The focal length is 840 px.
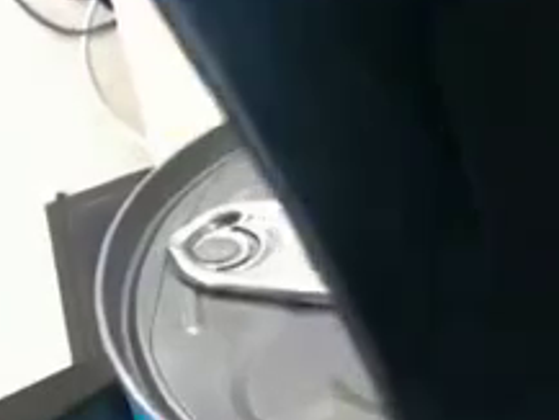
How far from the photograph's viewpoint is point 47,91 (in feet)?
4.608

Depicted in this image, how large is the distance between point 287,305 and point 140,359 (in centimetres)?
1.7

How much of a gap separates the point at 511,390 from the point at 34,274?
1321 mm

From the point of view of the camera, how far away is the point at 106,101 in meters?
1.375

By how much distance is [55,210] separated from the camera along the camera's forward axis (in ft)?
2.578

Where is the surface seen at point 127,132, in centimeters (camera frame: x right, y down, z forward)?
(-22.8, -11.9, 134.7)

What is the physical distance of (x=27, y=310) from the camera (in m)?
1.286

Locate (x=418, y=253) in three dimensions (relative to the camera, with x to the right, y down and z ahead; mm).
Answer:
(6, 2, 33)

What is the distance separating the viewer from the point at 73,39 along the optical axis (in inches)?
56.30

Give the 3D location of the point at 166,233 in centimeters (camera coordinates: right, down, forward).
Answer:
(-1.3, 0.3, 10.3)

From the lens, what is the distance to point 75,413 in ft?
0.284

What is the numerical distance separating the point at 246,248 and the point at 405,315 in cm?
6.5

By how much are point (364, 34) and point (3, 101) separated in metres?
1.468

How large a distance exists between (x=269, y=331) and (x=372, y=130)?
2.48 inches

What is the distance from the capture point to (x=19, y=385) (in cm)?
124.9

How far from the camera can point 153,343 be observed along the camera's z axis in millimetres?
93

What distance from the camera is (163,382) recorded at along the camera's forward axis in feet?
0.296
